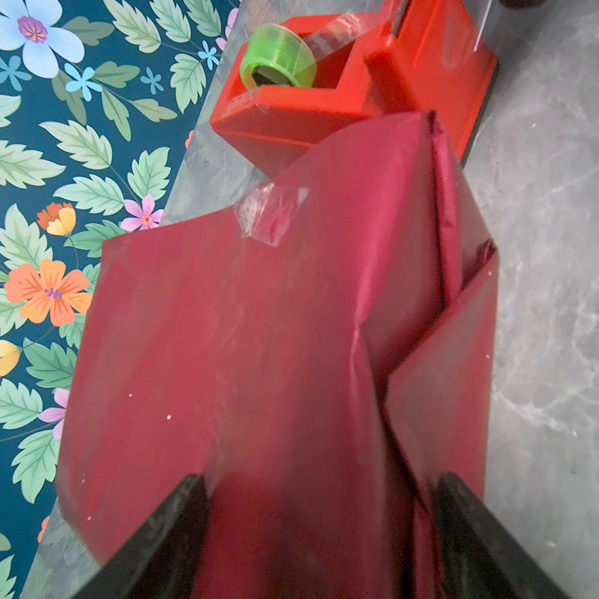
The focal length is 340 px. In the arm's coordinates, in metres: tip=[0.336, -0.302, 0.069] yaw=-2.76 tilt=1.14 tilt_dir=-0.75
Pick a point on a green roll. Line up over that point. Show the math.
Green roll: at (278, 59)
Spot straight below the gripper: (322, 496)
Error right in the image ≈ -0.007 m
Error up in the image ≈ 0.183 m
Image right, in the arm's axes = (cos(yaw), sin(yaw)) = (cos(-2.76), sin(-2.76)) = (-0.928, -0.372)
Image up, in the arm's axes = (-sin(yaw), cos(yaw)) = (0.372, -0.928)
Move = error right * image right + error up * image up = -0.007 * (-0.928, -0.372) + 0.183 * (0.372, -0.928) = (0.075, -0.167) m
Goal = tip + move = (0.336, -0.302) + (0.075, -0.167) = (0.411, -0.469) m
Length of the move = sqrt(0.075^2 + (-0.167)^2) = 0.183 m
Lined up before moving (within 0.02 m)? 0.183 >= 0.02, so no
